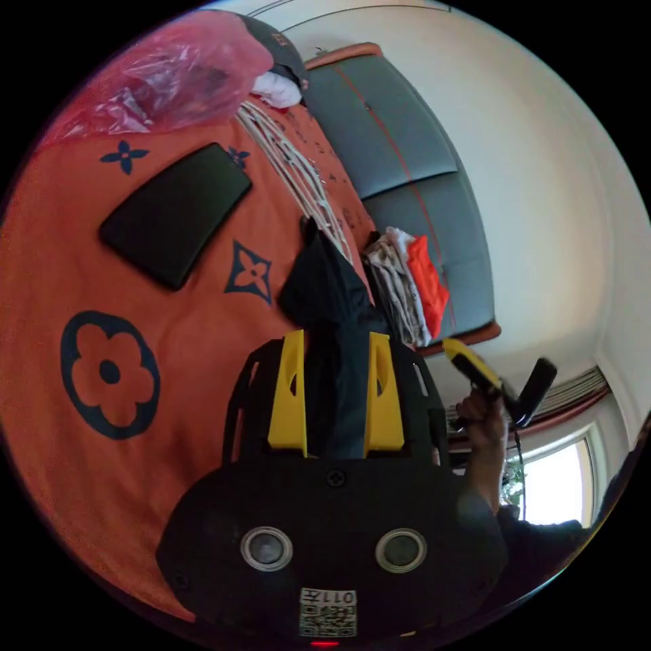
What's the additional depth of the surface at (192, 214) compared with the surface at (371, 473)?
[A] 134 millimetres
[B] 71 millimetres
A

What's the additional depth of the surface at (202, 220) compared with the surface at (387, 449)?
[A] 133 millimetres
[B] 61 millimetres
[C] 629 millimetres
[D] 290 millimetres
A

In this picture, how far from the camera is the surface at (468, 338)?
[A] 1596 millimetres
[B] 11708 millimetres
[C] 3101 millimetres
[D] 6025 millimetres
A

